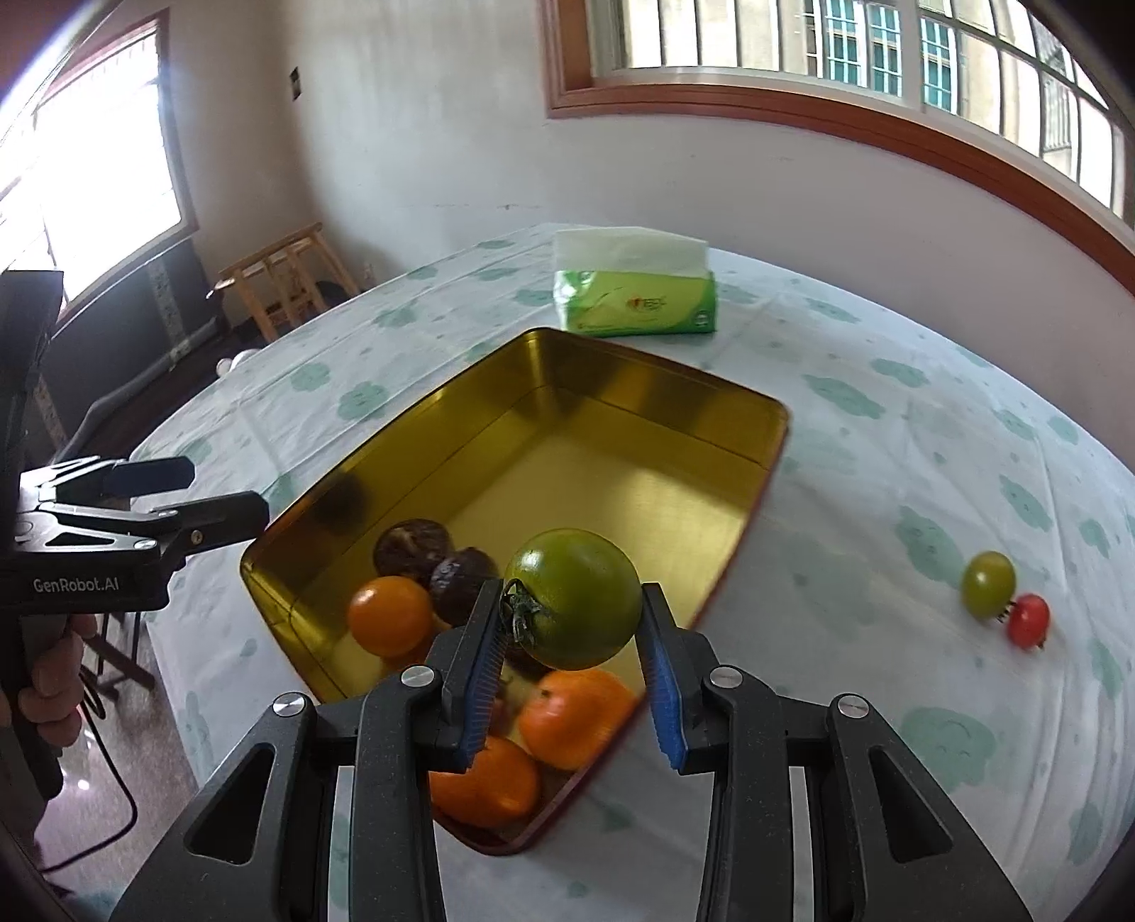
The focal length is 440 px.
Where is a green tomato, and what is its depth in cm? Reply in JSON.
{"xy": [577, 590], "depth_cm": 9.8}
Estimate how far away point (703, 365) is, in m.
0.325
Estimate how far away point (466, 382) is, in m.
0.249
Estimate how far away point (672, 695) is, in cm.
7.5
